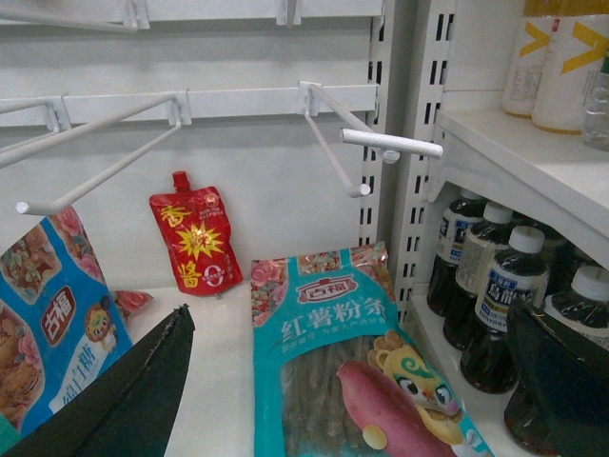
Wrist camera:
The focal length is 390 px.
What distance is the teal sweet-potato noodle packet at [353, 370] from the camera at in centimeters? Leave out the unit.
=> 36.4
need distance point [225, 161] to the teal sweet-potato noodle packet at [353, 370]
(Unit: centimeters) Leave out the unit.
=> 29.6
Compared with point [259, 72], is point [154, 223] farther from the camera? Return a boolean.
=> True
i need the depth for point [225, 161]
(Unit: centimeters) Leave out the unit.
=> 48.4
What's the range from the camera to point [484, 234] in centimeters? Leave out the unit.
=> 44.2
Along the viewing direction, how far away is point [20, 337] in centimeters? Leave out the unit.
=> 23.1
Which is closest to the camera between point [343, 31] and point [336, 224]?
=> point [343, 31]
